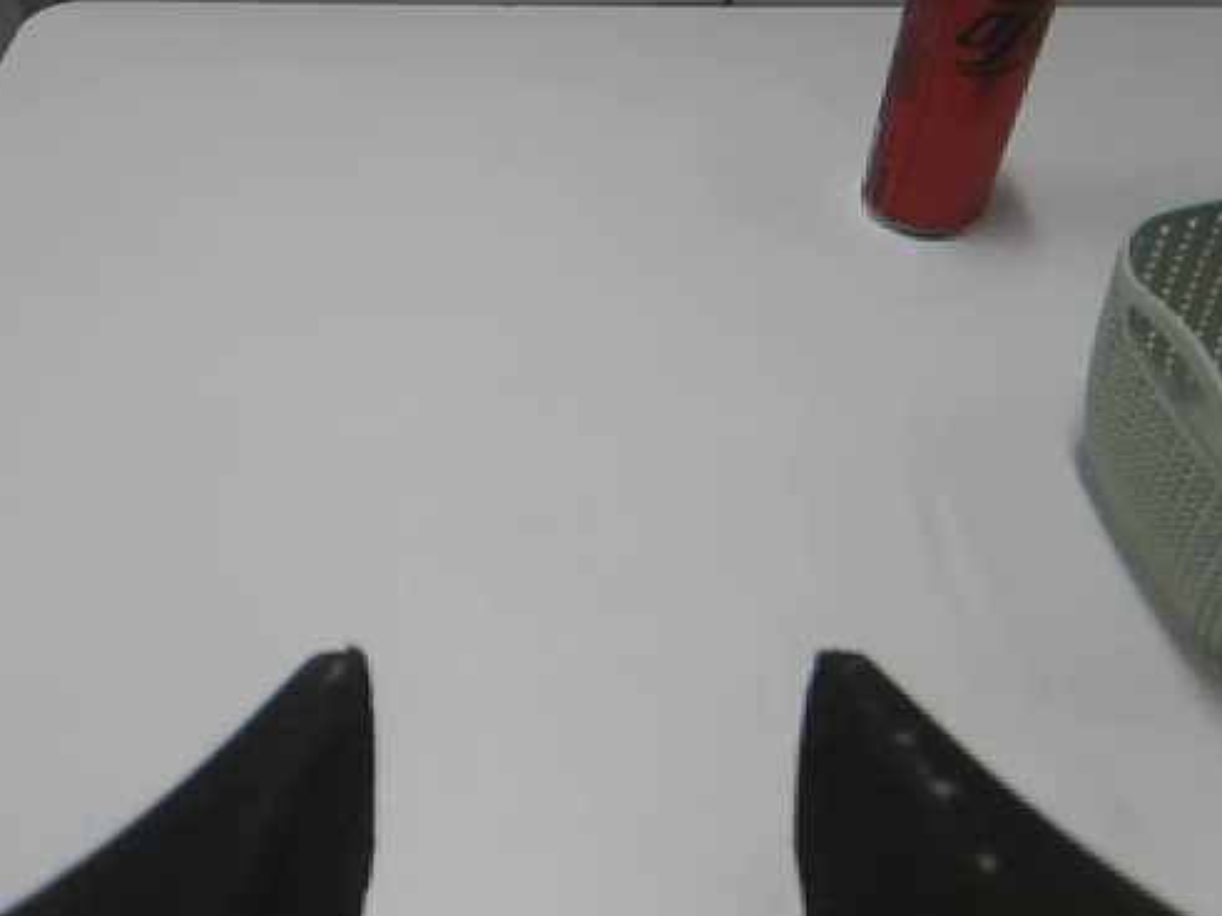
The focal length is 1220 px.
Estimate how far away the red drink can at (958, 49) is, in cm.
50.0
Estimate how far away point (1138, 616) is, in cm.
42.1
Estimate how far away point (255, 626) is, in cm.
43.3
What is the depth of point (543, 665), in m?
0.417
